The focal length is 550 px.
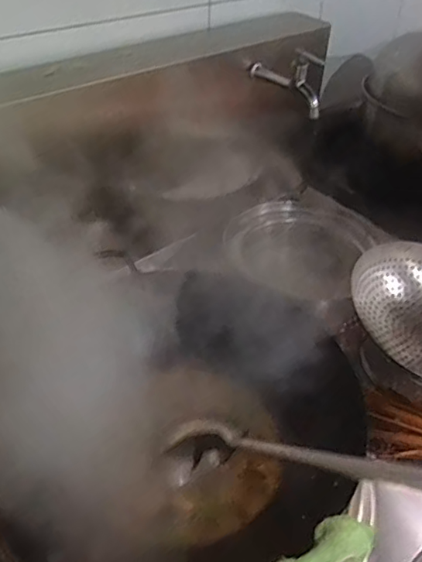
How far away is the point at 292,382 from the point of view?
0.694 metres

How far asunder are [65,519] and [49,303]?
0.817ft

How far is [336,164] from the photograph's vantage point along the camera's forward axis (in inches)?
51.45

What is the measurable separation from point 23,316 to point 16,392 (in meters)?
0.091

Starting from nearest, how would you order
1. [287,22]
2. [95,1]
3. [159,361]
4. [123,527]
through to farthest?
1. [123,527]
2. [159,361]
3. [95,1]
4. [287,22]

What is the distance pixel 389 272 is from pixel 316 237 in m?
0.216

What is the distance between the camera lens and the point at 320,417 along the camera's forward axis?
68.7 centimetres

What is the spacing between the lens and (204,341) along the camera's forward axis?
0.711 metres

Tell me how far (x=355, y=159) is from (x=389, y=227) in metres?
0.187

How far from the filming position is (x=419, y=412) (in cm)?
79.7

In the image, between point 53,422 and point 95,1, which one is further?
point 95,1

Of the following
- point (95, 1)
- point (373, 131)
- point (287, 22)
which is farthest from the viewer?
point (373, 131)

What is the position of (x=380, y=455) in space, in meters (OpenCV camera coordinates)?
(0.244, 0.252, 0.782)

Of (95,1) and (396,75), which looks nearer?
(95,1)

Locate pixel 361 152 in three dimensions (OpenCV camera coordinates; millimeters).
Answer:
(344, -293, 1259)

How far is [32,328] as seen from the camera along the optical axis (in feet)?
2.185

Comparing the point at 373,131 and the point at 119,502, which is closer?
the point at 119,502

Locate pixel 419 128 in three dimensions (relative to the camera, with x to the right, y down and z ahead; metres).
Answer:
(0.435, -0.317, 1.147)

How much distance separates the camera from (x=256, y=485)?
0.658m

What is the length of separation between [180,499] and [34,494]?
167 millimetres

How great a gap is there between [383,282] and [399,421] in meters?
0.260

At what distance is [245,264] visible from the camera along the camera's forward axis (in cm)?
106.0

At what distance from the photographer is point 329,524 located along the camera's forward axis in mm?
517
